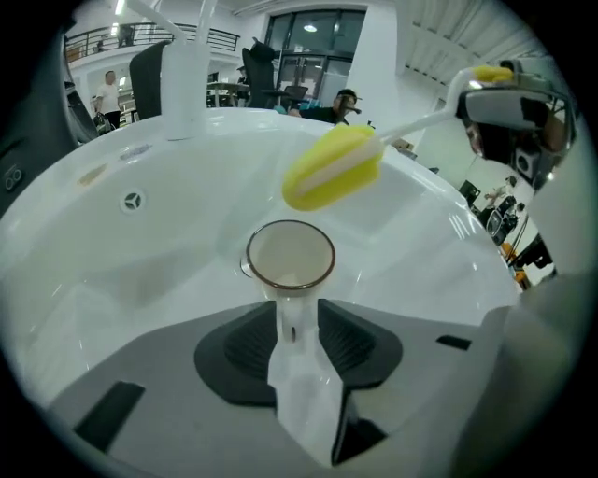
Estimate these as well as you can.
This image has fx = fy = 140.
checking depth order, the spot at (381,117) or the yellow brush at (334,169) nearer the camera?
The yellow brush at (334,169) is closer to the camera.
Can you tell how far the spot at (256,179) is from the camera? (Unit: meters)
Approximately 0.235 metres.
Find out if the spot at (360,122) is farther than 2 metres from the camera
yep
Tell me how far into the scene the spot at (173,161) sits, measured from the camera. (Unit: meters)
About 0.111 metres from the camera.
